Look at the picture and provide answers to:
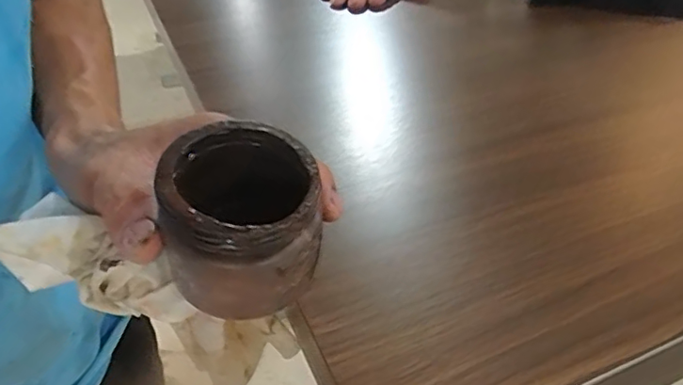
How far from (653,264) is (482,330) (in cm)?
10.9

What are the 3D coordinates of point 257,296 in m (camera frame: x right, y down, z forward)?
(-0.029, 0.038, 0.192)

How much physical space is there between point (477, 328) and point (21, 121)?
25.9cm

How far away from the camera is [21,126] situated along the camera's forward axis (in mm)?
302

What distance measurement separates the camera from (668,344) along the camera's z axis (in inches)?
8.59

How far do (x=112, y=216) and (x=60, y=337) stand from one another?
229mm

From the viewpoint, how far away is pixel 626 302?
0.241m

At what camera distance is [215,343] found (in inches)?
11.48

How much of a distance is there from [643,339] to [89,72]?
0.333 m

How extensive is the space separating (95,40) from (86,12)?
23 millimetres

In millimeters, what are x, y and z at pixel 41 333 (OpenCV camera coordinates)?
(-190, 92, 353)

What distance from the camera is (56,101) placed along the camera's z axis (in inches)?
12.18

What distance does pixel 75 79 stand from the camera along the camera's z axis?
0.321m

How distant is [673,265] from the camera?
26.3cm

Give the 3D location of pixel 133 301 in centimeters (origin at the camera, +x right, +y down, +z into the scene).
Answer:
(-8.1, 4.4, 21.6)

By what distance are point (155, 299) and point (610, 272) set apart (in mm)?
218

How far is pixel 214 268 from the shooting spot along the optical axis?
0.181 meters

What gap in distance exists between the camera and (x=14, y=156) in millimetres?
300

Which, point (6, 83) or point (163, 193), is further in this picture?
point (6, 83)
